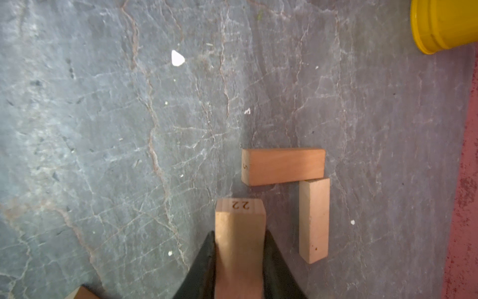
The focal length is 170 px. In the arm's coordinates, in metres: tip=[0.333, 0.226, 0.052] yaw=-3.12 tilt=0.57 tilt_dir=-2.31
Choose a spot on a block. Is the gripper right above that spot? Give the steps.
Block: at (269, 165)
Where the gripper would land: (237, 241)
Offset right in the image ≈ 0.039 m
Offset up in the image ≈ 0.035 m
Image right, in the arm's axes = (cos(yaw), sin(yaw)) = (cos(-3.12), sin(-3.12)) = (-1.000, -0.022)
Image up, in the arm's axes = (-sin(yaw), cos(yaw)) = (0.022, -1.000)
Move = offset right · image right + offset up · image up = 0.039 · (-1.000, -0.022) + 0.035 · (0.022, -1.000) = (-0.038, -0.036) m
New position = tip + move = (0.333, 0.226) + (-0.038, -0.036) = (0.295, 0.190) m
Distance to move = √((-0.038)² + (-0.036)²) = 0.052 m
Lined up (within 0.02 m)? 0.052 ≥ 0.02, so no
